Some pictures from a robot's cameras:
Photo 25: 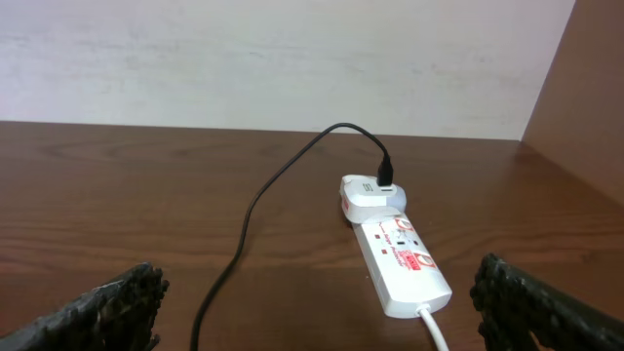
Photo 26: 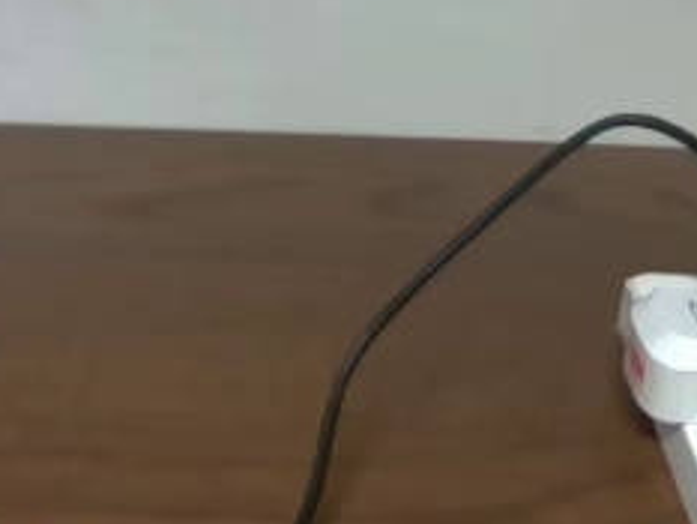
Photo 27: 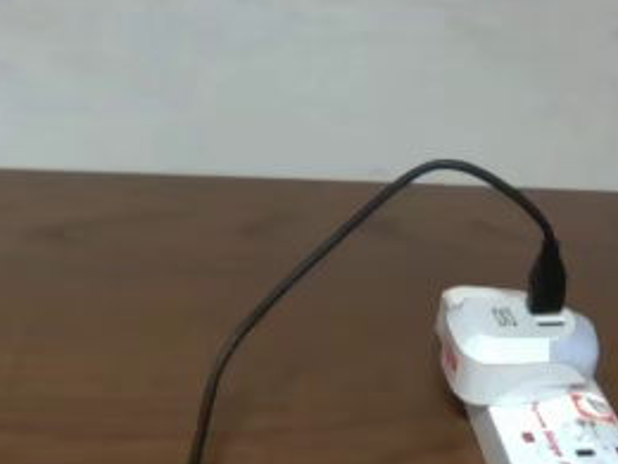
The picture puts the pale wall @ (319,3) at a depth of 22 inches.
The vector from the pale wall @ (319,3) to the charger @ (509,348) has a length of 13 inches.
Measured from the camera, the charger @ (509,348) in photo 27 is 13 inches away.
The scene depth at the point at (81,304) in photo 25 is 3 inches.
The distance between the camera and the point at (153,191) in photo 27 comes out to 23 inches.
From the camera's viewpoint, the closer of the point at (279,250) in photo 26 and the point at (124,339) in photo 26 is the point at (124,339) in photo 26.
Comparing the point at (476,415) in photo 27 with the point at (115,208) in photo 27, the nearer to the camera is the point at (476,415) in photo 27.
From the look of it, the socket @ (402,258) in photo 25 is 12 inches from the camera.
